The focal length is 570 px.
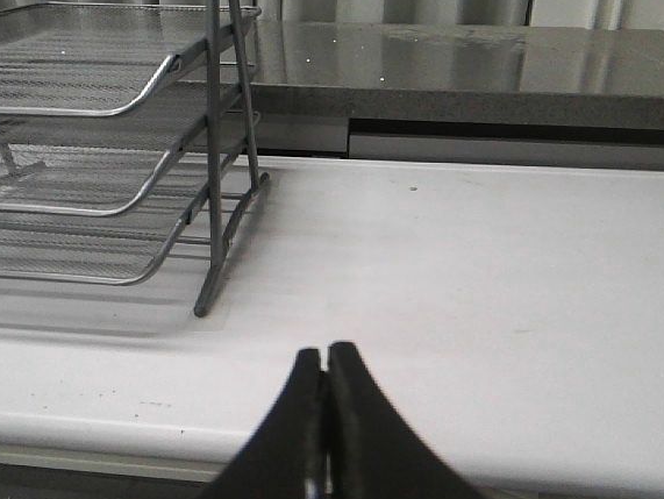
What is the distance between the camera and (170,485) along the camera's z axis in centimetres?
35.6

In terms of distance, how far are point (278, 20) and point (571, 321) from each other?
1.009m

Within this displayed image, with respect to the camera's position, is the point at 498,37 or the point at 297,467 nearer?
the point at 297,467

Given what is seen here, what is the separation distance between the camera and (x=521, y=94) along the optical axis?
0.685 meters

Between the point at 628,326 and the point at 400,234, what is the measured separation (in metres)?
0.214

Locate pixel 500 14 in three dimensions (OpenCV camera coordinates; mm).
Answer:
(357, -498, 1217)

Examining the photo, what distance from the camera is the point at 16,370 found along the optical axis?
389 mm

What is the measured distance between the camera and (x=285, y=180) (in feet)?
2.233

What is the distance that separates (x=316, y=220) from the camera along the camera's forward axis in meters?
0.593

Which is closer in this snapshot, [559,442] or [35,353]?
[559,442]

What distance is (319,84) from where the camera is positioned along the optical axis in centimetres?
71.4

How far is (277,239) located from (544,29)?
88.0cm

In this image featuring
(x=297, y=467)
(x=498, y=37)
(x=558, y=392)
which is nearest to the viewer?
(x=297, y=467)

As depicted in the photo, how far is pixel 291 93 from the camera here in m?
0.713

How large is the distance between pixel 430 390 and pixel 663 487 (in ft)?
0.447

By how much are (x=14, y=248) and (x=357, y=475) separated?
1.734 ft

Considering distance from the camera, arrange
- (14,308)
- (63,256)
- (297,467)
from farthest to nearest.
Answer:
(63,256) > (14,308) > (297,467)

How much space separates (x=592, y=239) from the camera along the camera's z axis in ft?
1.866

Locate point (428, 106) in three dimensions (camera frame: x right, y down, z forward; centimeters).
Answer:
(11.8, -17.6, 70.2)

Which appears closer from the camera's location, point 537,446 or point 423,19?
point 537,446

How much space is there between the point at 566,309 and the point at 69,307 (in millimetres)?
393

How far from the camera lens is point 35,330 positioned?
42.6 cm

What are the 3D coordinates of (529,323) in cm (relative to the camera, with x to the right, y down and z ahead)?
(15.1, 5.7, 44.6)
